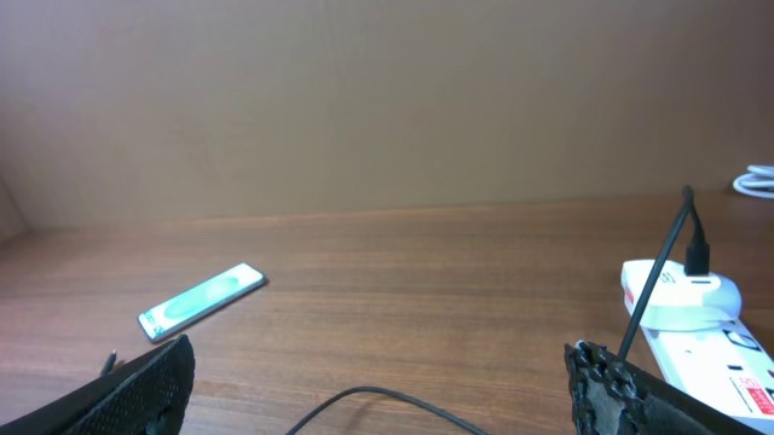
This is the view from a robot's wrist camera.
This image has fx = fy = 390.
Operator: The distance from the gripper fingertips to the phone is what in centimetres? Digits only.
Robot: 44.8
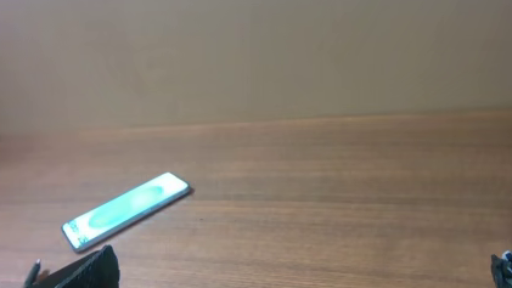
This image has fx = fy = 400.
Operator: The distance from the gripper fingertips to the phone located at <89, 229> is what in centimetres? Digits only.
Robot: 44.6
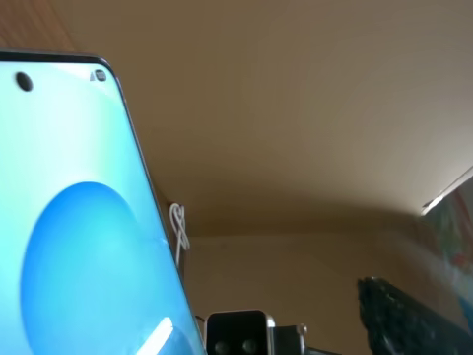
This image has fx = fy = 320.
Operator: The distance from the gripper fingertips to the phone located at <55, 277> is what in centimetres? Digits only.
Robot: 5.3
